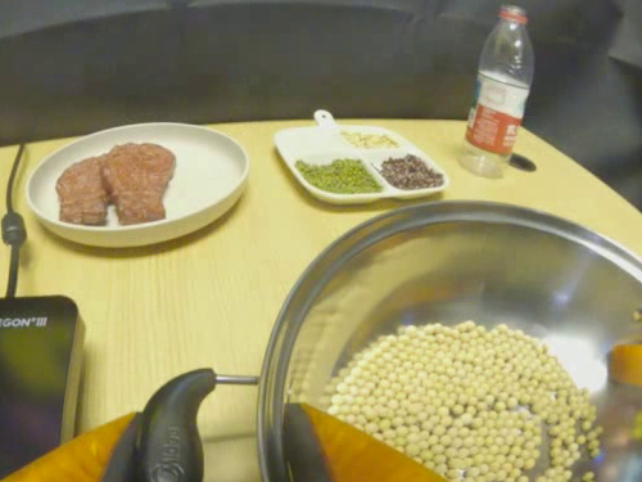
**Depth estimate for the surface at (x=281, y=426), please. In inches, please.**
About 5 inches

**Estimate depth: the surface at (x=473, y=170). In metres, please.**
About 0.47 metres

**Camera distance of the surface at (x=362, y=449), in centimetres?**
About 12 centimetres

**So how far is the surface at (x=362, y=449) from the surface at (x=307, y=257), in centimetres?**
About 21 centimetres

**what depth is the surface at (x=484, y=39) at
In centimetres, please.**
About 54 centimetres

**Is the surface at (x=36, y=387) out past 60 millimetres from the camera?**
Yes

